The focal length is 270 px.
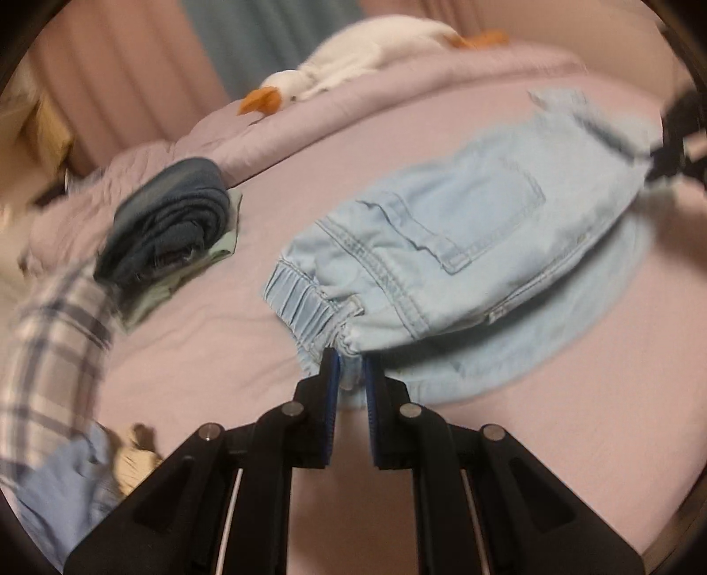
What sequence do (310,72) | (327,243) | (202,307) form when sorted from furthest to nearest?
(310,72) > (202,307) > (327,243)

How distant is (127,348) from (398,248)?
355 millimetres

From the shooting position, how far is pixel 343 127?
0.454m

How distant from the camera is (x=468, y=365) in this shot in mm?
130

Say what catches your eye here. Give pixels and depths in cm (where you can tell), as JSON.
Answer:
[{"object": "plaid pillow", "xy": [49, 350]}, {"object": "light blue denim pants", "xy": [464, 248], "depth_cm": 14.5}]

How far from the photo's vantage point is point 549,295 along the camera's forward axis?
0.427 feet

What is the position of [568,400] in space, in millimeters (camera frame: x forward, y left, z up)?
(98, -108, -56)

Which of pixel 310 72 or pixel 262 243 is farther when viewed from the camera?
pixel 310 72

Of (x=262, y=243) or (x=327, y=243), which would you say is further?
(x=262, y=243)

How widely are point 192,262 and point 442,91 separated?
1.915 feet

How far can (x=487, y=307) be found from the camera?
0.399 feet

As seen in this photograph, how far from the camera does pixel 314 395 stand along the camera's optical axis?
0.294ft

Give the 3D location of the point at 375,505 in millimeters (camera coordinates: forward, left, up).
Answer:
(101, -10, -105)

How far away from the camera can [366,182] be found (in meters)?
0.288

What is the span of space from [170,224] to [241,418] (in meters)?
0.248

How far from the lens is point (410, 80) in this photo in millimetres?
435

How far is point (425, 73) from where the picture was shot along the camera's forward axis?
0.434 metres

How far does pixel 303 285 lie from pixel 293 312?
0.018m
